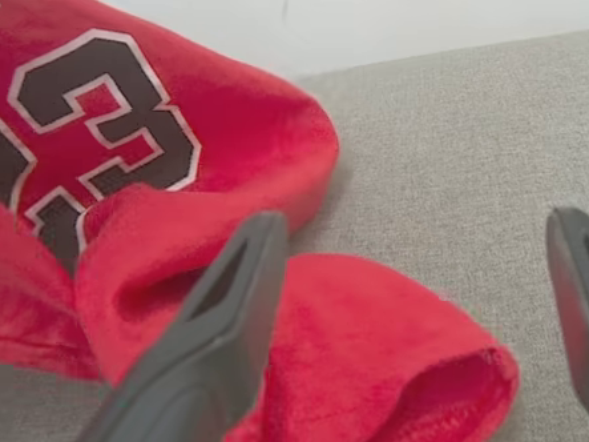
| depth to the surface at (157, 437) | 7.5 centimeters |
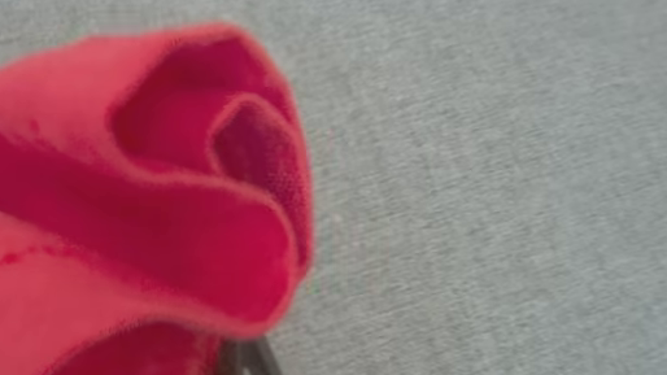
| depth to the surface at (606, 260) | 17.6 centimeters |
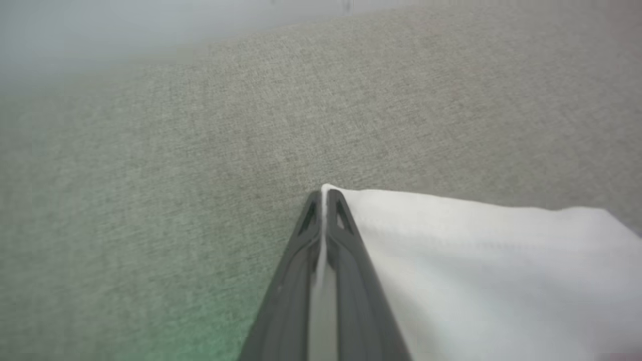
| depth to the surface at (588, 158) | 10.4 centimeters |
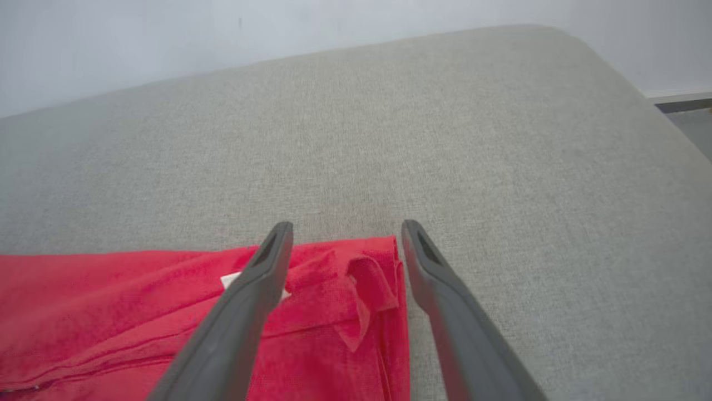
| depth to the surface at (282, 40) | 47.8 centimeters |
